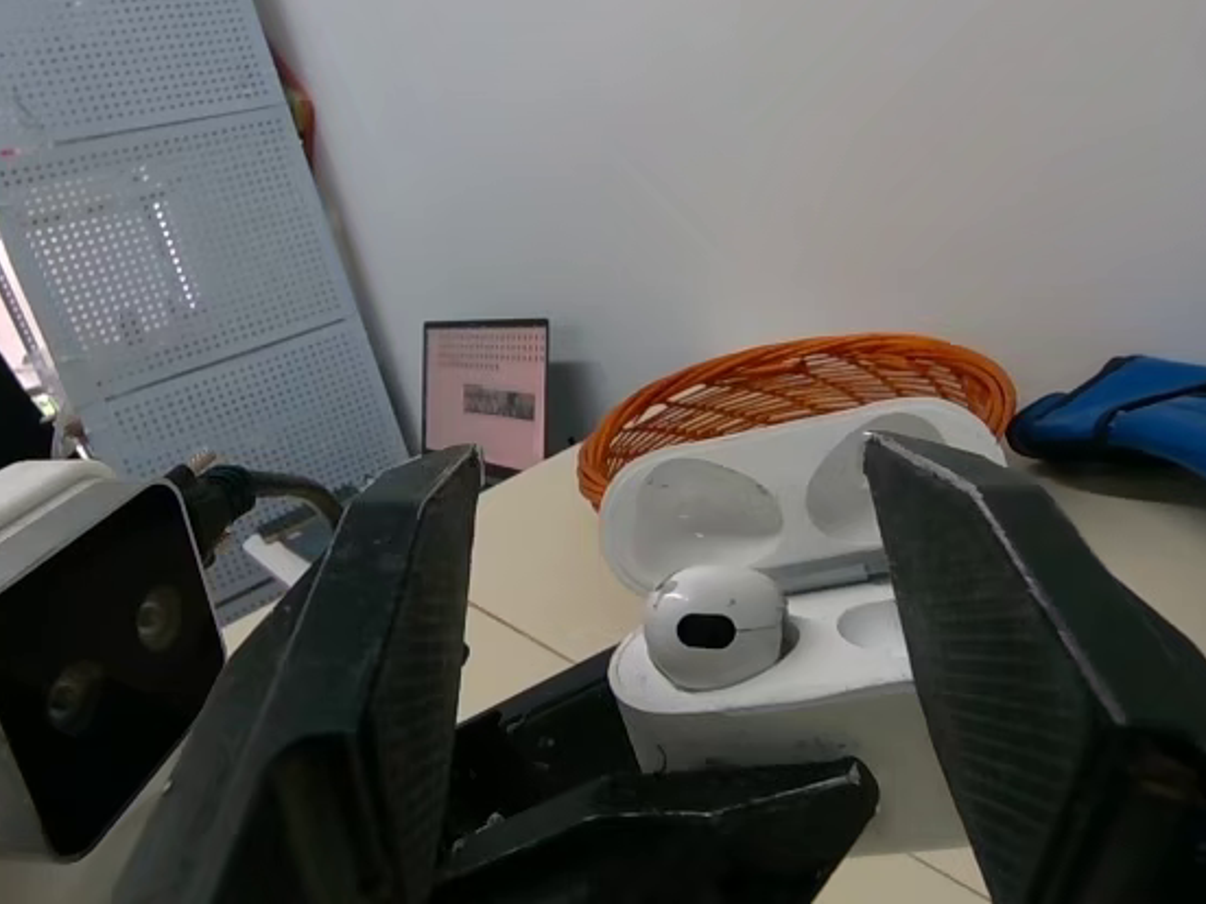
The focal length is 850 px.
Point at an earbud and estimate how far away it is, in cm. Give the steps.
Position in the image: (715, 619)
Edges: (645, 628), (783, 628)
Size in pixels = 783 − 645 = 138 px
Actual size ≈ 1.8 cm
Distance = focal length × actual size / size in pixels = 850 × 1.8 / 138 = 11.1 cm
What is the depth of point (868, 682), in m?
0.098
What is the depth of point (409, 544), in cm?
7.2
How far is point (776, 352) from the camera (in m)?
0.704
